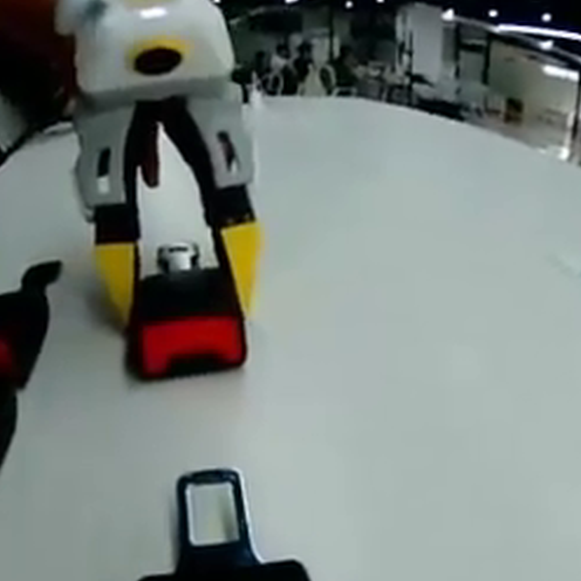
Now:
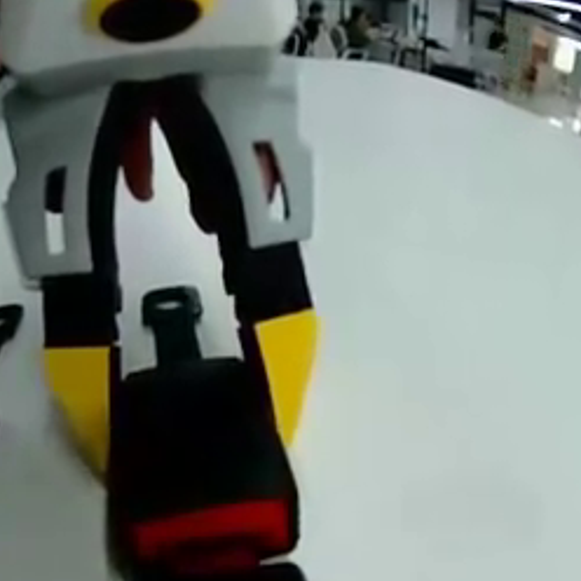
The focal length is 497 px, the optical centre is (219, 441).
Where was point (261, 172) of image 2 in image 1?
[222, 150]
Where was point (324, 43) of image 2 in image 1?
[314, 82]
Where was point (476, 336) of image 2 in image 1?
[399, 265]
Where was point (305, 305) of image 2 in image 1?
[251, 220]
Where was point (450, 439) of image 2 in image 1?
[371, 313]
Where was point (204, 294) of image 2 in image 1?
[197, 243]
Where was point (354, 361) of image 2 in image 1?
[303, 278]
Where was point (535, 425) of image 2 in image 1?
[439, 308]
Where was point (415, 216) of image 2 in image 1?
[364, 202]
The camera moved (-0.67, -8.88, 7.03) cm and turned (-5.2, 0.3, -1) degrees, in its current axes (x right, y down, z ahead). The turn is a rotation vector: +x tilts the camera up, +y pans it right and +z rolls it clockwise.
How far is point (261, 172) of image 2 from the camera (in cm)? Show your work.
Same point in image 1: (222, 150)
Lens distortion: too large to triangulate
Estimated depth ≈ 13.6 cm
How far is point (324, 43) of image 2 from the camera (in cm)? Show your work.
Same point in image 1: (314, 82)
Lens distortion: too large to triangulate
Estimated depth ≈ 391.8 cm
